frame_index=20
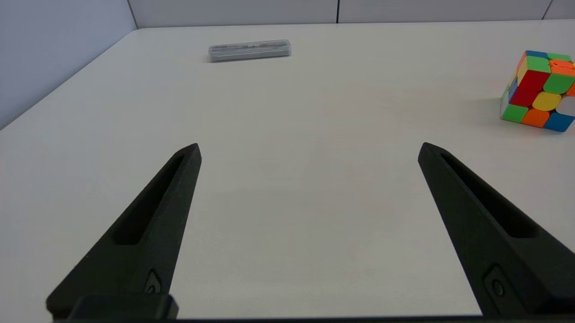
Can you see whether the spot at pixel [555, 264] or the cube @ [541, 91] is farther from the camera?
The cube @ [541, 91]
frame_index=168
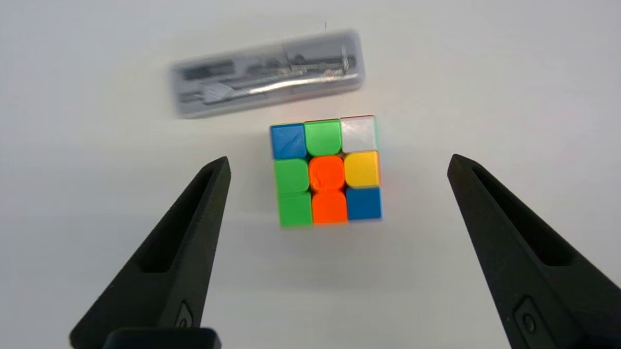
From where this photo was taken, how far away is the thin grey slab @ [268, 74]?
218 mm
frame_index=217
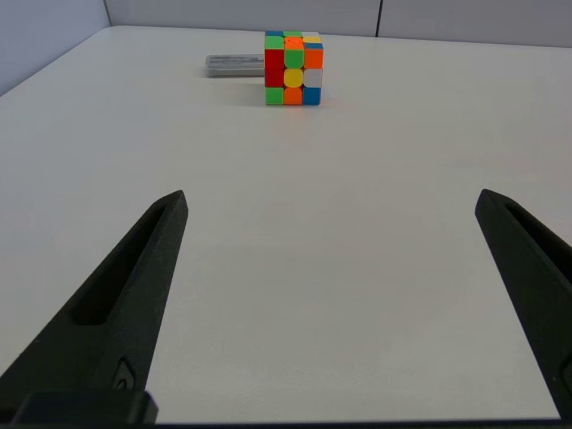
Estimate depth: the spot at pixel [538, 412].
163 mm
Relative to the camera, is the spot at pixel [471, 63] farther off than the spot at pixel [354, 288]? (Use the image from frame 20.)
Yes
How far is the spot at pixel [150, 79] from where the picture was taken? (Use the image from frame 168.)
237 mm
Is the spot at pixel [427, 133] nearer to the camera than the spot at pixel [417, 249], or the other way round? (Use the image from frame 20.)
The spot at pixel [417, 249]
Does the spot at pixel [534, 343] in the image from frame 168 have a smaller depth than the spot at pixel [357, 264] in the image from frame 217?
Yes
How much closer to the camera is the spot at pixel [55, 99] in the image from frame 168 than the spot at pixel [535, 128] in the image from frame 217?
120 mm
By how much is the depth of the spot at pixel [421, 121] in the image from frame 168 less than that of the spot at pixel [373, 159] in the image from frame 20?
39 mm
